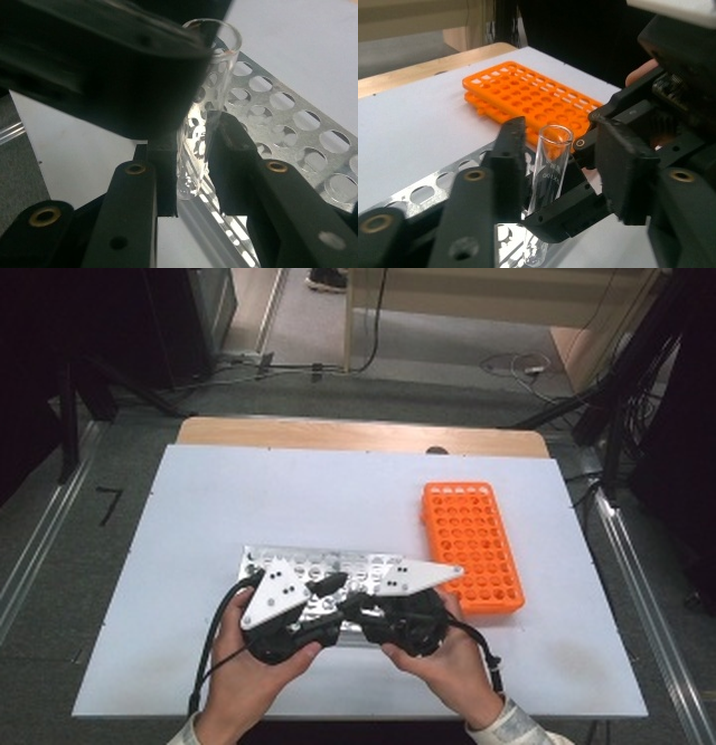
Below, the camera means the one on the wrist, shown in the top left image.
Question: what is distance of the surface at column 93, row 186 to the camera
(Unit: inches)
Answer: 10 in

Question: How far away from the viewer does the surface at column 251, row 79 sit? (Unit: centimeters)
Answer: 20 cm

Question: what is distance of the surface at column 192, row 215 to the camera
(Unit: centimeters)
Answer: 22 cm

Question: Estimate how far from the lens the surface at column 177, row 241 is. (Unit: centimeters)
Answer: 21 cm

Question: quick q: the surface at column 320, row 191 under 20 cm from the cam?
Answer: yes

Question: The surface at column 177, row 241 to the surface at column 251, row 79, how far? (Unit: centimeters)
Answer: 15 cm

